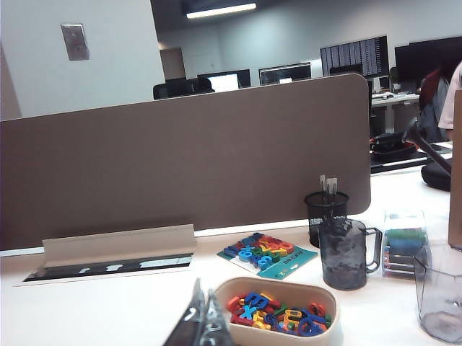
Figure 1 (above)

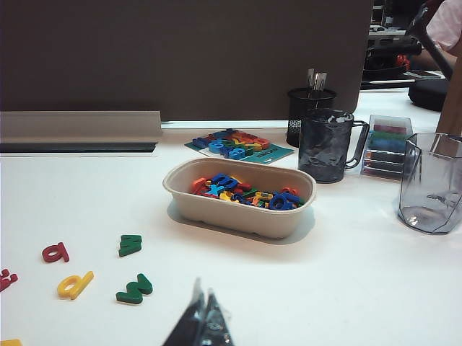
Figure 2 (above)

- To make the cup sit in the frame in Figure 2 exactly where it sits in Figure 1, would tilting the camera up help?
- Yes
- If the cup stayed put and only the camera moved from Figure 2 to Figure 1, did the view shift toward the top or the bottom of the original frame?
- The top
